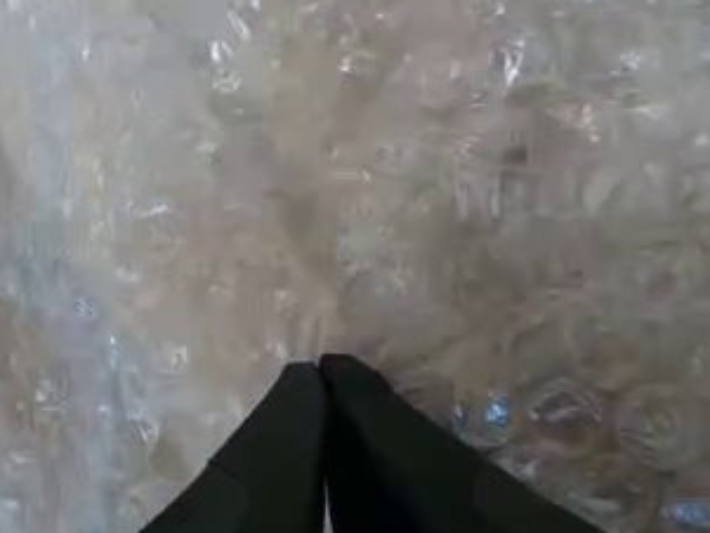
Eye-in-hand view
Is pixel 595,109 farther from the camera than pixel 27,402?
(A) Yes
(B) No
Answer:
B
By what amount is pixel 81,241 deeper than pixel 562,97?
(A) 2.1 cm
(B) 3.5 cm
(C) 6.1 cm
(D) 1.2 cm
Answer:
B
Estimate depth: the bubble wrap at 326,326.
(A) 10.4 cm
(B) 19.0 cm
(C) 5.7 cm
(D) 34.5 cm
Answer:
A
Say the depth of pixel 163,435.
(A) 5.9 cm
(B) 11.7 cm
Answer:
B
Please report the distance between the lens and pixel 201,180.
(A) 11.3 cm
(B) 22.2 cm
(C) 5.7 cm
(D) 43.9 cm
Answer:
A
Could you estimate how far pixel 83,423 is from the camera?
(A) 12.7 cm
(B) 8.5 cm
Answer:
A
